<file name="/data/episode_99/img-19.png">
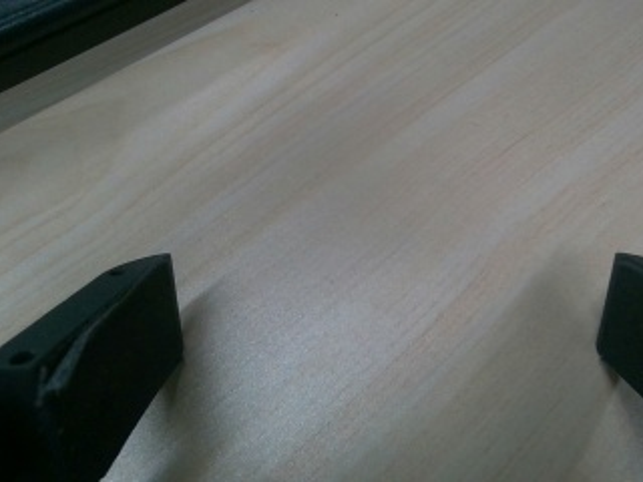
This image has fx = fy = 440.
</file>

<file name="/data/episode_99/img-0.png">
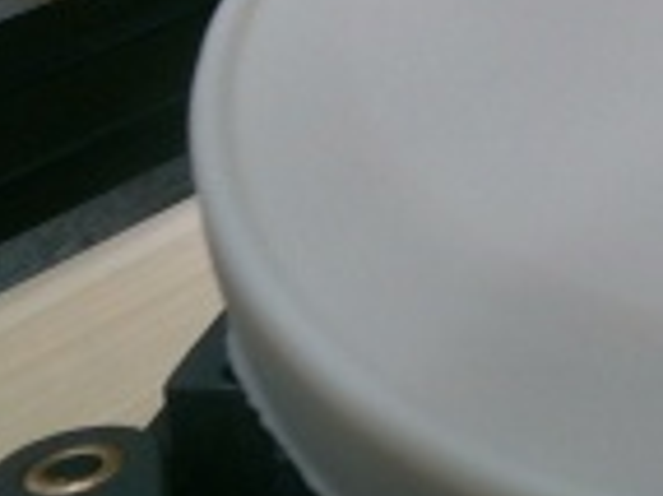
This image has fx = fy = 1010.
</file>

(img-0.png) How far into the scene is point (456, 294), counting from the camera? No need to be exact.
approximately 7 cm

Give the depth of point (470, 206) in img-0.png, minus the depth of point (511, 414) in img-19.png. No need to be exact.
-5 cm

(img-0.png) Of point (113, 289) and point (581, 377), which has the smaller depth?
point (581, 377)

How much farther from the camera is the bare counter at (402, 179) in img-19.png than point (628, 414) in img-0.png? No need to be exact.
9 cm

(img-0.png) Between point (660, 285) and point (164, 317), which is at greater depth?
point (164, 317)

